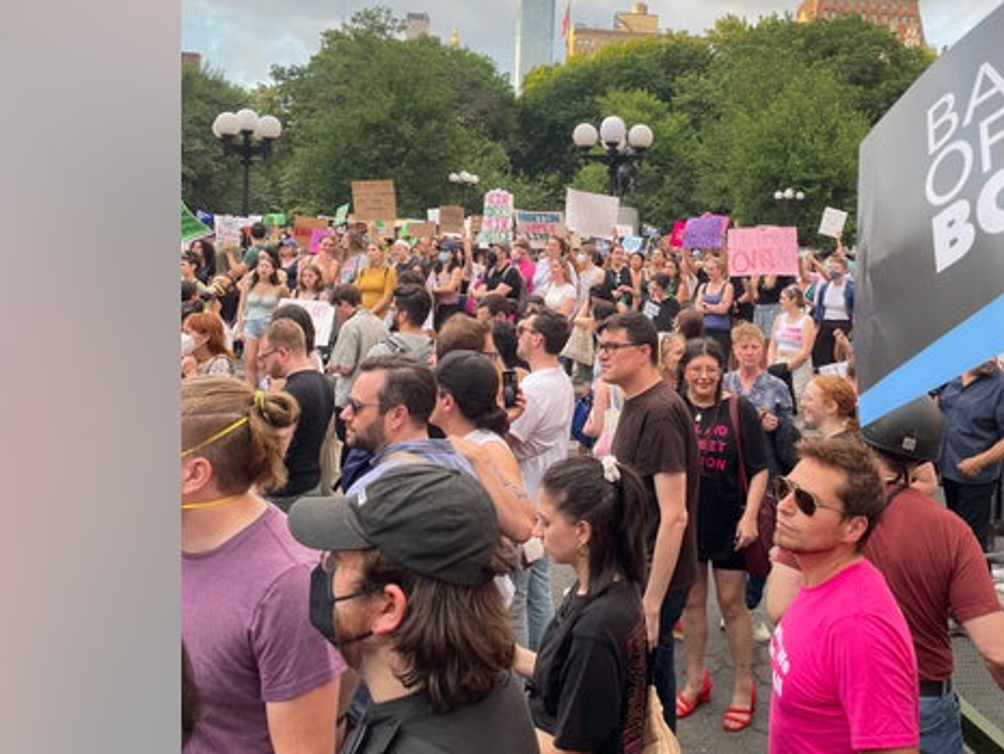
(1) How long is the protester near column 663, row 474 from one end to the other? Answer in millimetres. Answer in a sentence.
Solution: A ruler laid along the protester near column 663, row 474 would read about 1780 mm.
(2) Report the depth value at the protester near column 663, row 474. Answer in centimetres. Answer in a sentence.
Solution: The z-distance from the camera to the protester near column 663, row 474 is 480.2 cm.
